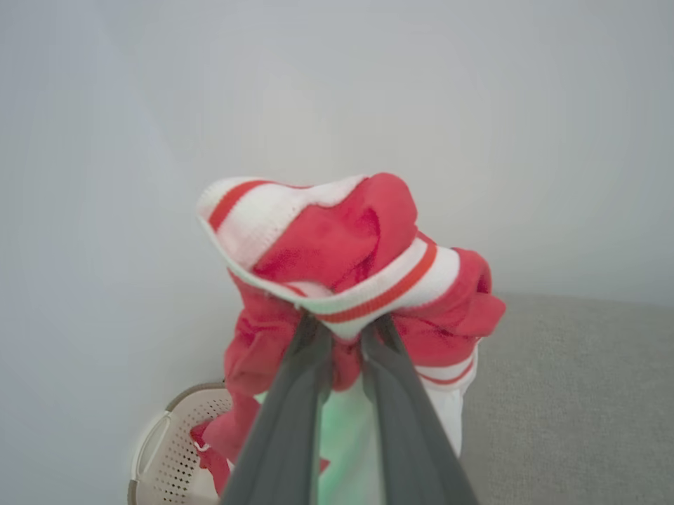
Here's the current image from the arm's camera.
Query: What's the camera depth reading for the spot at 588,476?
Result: 27.8 centimetres
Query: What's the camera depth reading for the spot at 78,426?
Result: 51.4 centimetres
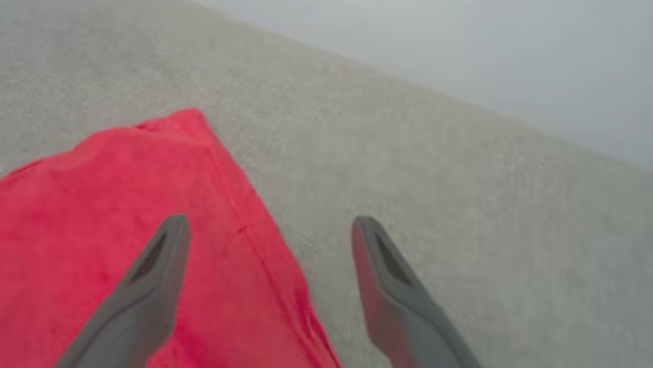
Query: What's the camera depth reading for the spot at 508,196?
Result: 26.4 centimetres
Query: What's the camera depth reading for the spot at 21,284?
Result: 18.7 centimetres
